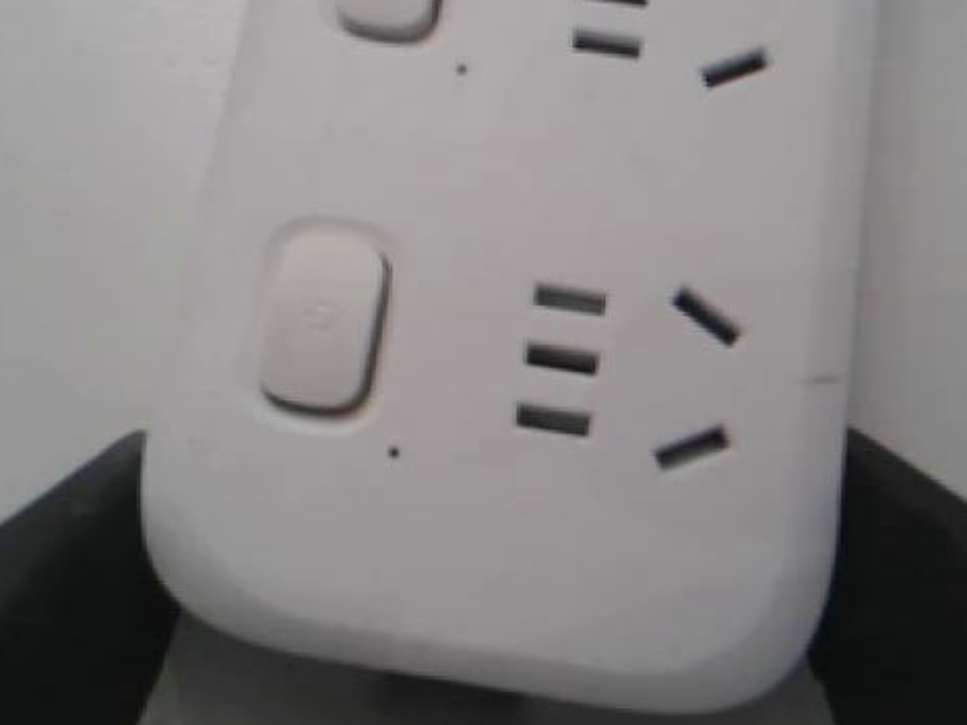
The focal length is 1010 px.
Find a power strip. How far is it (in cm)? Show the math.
Location: (498, 424)
Endpoints: (204, 223), (855, 274)
Size in pixels = √((855 - 204)² + (274 - 223)²) = 653 px
Actual size ≈ 6.5 cm
Depth = focal length × actual size / size in pixels = 1010 × 6.5 / 653 = 10.1 cm
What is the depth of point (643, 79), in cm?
10.3
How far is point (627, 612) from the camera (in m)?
0.09
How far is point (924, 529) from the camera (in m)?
0.09
